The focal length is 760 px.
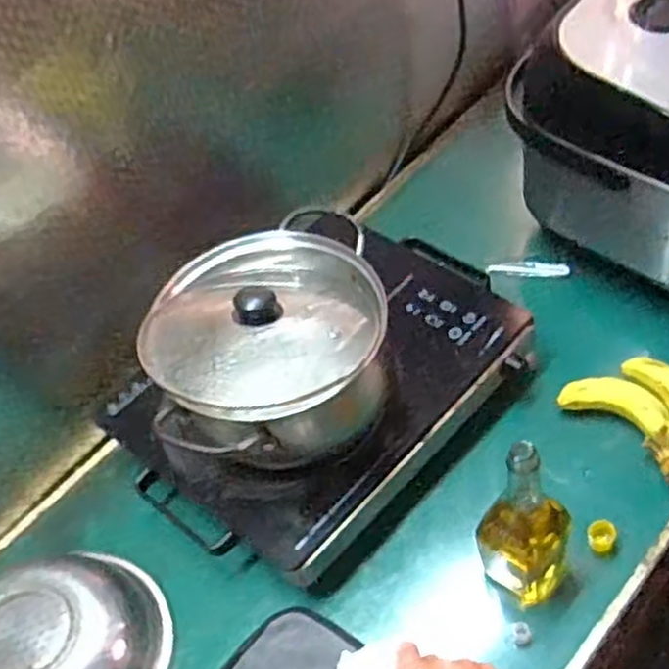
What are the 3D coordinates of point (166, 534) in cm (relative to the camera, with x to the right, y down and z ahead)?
(-17.7, 22.0, 82.7)

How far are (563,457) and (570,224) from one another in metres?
0.306

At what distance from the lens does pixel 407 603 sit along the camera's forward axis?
2.435 ft

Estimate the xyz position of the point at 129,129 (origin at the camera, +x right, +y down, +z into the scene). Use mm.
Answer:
(-190, -186, 849)

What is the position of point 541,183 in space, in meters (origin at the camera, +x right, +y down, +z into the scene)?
(0.258, -0.174, 0.958)

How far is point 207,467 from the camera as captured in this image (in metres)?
0.788

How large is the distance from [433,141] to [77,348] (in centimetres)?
61.9

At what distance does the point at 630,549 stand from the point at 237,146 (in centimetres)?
63.3

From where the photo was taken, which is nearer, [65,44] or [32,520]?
[65,44]

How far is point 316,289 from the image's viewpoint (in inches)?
31.30

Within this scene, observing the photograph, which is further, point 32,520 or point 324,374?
point 32,520

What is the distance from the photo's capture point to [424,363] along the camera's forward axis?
0.842 metres

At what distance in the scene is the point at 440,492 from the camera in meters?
0.793

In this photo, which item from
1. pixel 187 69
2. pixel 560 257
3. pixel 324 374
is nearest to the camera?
pixel 324 374

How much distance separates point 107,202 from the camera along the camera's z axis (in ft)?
2.821

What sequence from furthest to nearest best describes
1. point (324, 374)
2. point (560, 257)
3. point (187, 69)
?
point (560, 257)
point (187, 69)
point (324, 374)

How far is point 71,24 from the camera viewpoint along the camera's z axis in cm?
76.6

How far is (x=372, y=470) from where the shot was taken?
761mm

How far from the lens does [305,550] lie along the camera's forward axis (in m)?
0.710

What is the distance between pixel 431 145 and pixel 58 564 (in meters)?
0.790

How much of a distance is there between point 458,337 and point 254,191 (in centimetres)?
32.0

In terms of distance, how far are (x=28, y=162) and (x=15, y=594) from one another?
39.1 centimetres
